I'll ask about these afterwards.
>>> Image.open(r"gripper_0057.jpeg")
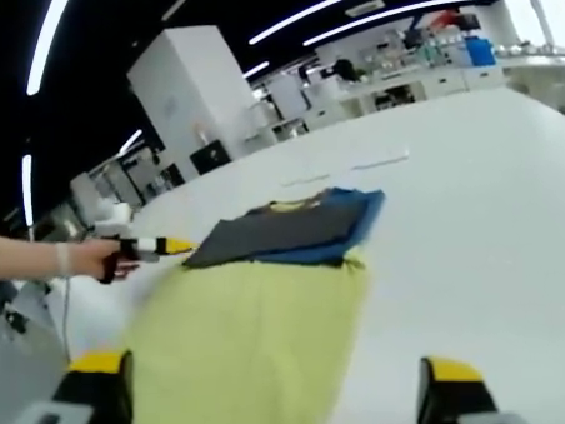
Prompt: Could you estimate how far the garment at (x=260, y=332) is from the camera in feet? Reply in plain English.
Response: The depth is 0.8 ft.

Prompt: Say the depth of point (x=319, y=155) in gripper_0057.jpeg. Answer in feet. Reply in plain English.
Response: Roughly 2.3 ft.

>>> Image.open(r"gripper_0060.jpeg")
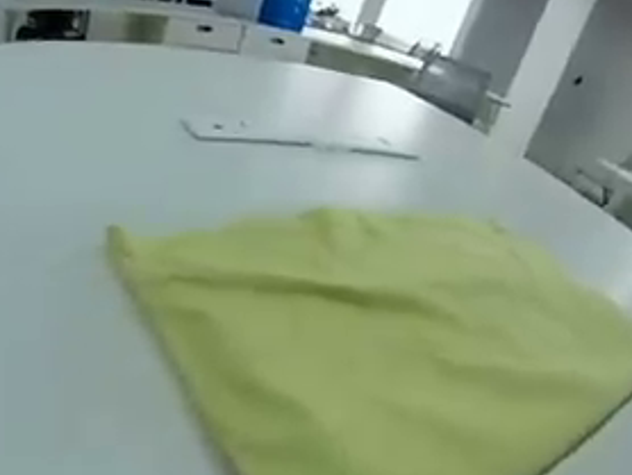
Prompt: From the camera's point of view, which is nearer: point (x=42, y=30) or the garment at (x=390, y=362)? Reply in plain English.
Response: the garment at (x=390, y=362)

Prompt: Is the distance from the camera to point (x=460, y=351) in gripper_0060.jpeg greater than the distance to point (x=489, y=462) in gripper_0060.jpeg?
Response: yep

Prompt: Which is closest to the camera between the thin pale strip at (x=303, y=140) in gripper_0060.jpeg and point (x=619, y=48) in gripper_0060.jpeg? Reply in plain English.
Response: The nearer one is the thin pale strip at (x=303, y=140) in gripper_0060.jpeg.

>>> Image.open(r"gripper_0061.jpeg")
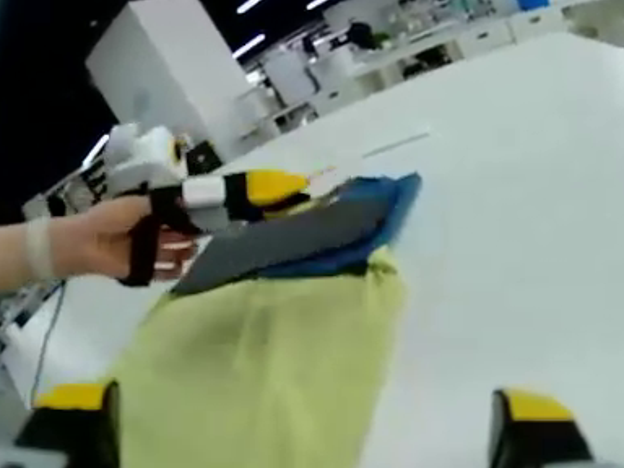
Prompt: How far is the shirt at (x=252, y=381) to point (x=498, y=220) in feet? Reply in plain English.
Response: Straight line: 0.7 ft.

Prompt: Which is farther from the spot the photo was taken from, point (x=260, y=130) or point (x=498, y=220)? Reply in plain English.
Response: Looks like point (x=260, y=130).

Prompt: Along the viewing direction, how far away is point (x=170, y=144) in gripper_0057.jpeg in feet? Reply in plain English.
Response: It's 10.5 ft away.

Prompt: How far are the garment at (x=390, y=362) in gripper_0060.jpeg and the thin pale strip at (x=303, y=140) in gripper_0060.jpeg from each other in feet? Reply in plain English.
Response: Best guess: 1.1 ft.

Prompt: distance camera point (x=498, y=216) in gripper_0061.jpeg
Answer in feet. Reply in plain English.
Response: Point (x=498, y=216) in gripper_0061.jpeg sits about 0.8 ft away.

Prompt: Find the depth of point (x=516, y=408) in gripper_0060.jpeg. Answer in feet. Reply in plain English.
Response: About 0.7 ft from the camera.

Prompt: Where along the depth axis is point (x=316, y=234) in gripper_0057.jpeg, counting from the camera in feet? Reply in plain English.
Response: Depth: 1.1 ft.

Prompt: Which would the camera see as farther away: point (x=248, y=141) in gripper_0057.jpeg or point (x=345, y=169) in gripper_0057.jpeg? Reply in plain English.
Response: Point (x=248, y=141) in gripper_0057.jpeg is more distant.

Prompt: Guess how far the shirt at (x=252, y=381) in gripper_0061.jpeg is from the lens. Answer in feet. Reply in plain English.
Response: 0.8 ft or so.

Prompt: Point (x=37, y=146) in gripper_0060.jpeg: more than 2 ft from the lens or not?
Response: nope

